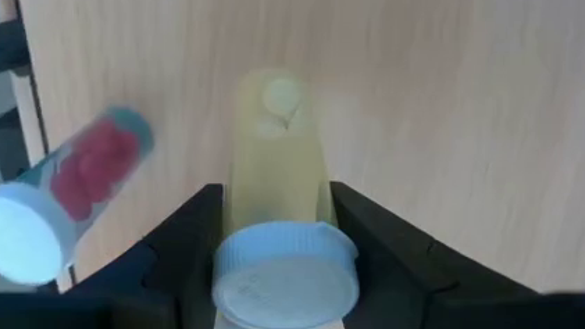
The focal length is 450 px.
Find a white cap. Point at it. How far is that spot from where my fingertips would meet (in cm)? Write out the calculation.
Where the fingertips would meet: at (272, 201), depth ≈ 10.9 cm
White cap: at (286, 283), depth ≈ 7.6 cm
Forward = object depth - fingertip depth = 7.6 - 10.9 = -3.3 cm
Right of the fingertips ≈ -0.1 cm
Down from the fingertips ≈ 0.8 cm
Distance = sqrt(forward^2 + right^2 + down^2) = sqrt((-3.3)^2 + (-0.1)^2 + 0.8^2) = 3.4 cm
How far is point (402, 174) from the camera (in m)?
0.144
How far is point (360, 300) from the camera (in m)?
0.081
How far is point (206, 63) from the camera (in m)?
0.144
